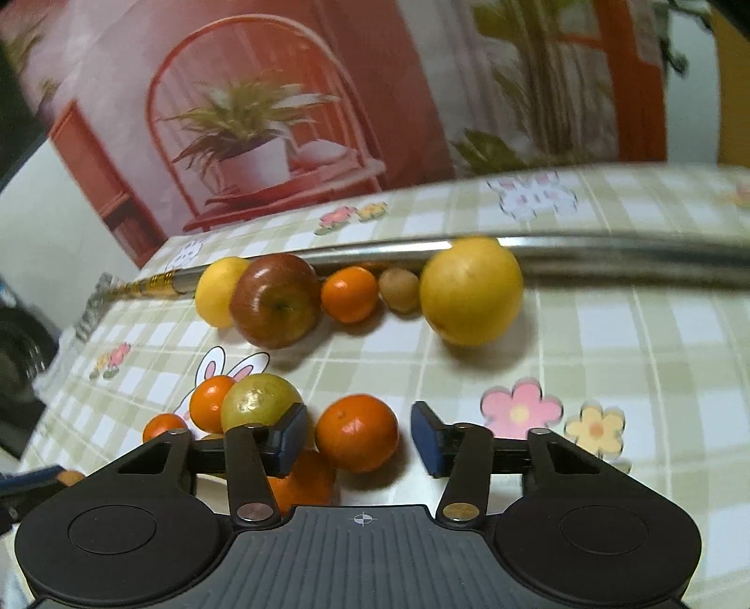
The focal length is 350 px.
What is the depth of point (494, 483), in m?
0.130
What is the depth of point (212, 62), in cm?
41.2
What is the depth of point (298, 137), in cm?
51.8
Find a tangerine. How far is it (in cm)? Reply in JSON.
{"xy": [356, 431], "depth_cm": 14.9}
